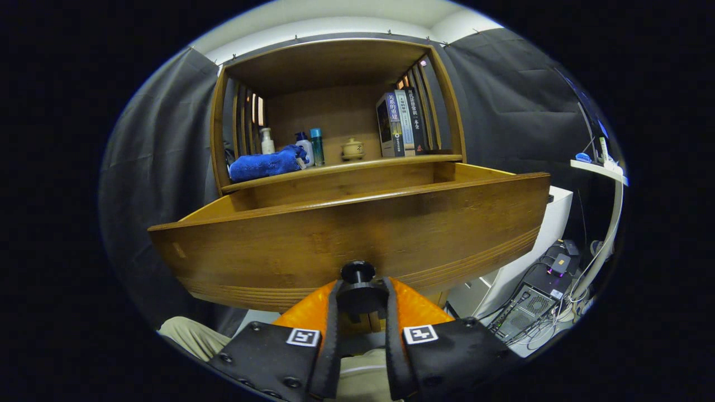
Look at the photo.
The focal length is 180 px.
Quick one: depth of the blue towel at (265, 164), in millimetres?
Maybe 346 mm.
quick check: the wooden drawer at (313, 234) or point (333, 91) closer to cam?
the wooden drawer at (313, 234)
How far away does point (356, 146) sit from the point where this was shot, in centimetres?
58.5 cm or so.
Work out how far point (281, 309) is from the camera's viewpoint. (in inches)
Around 6.2 in.
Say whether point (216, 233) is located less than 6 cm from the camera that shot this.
No
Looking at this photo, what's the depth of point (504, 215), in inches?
The depth is 6.1 in.
